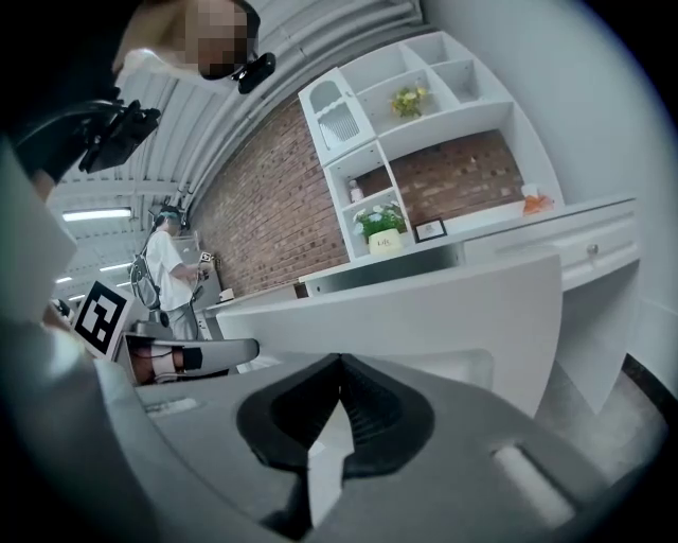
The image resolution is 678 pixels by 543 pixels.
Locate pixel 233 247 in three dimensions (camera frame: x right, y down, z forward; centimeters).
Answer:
(-128.0, -29.3, 171.7)

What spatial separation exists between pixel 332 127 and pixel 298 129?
2.391ft

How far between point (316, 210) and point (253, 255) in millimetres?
877

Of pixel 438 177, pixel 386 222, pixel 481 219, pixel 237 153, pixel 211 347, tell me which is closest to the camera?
pixel 211 347

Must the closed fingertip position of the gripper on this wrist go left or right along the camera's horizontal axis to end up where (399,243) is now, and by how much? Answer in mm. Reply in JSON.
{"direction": "right", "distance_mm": 217}

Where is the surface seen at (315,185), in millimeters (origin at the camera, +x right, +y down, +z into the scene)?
(-185, -651, 1108)

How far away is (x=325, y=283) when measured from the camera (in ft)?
1.586

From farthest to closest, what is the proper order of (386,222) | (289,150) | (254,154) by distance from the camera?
(254,154) > (289,150) > (386,222)

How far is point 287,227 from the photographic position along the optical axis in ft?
4.220

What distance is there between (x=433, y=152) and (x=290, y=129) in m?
1.201

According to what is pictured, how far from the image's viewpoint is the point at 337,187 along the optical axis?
748mm

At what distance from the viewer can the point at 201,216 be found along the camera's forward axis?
211.2cm

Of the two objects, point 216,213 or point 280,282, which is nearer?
point 280,282

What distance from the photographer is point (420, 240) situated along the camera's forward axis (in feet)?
2.467

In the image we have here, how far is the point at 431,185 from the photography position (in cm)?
77.5

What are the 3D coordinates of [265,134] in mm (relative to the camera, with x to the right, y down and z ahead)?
(-761, -1409, 1252)

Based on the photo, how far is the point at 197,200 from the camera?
2135 millimetres

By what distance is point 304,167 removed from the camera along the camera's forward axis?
1.121 meters

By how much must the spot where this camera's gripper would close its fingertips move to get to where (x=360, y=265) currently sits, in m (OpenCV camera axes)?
(0.055, -0.067, 0.261)

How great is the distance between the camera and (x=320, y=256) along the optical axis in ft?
3.891

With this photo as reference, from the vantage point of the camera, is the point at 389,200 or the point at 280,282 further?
the point at 280,282

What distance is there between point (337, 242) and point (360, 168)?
50.2cm

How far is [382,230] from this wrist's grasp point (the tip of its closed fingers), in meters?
0.507

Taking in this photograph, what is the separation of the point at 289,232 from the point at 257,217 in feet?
1.520

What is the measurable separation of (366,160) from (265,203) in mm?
1057

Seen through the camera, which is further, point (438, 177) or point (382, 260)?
point (438, 177)
